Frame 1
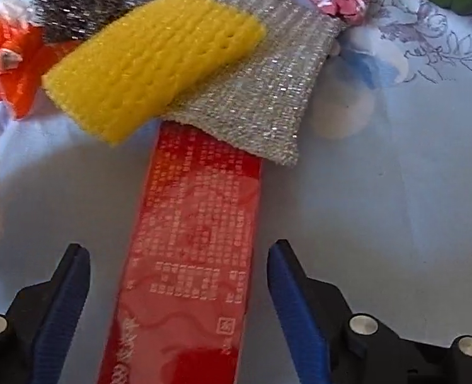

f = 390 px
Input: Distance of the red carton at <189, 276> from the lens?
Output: 4.6 inches
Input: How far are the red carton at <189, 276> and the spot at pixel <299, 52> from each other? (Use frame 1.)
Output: 4.1 inches
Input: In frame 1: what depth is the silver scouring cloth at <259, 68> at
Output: 5.7 inches
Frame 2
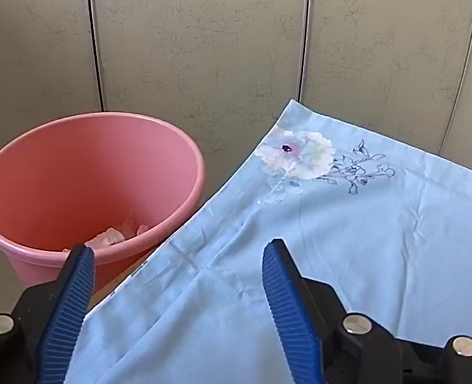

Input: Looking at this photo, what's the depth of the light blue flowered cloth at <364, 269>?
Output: 11.4 inches
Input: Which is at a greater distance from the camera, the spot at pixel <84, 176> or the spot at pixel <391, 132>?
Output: the spot at pixel <391, 132>
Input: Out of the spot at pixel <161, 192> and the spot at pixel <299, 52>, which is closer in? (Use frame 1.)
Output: the spot at pixel <161, 192>
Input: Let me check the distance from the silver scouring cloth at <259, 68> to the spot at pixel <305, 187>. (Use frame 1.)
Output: 2.0 inches
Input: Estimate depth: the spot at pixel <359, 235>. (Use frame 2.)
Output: 12.4 inches
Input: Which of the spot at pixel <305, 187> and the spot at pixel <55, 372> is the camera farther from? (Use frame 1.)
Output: the spot at pixel <305, 187>
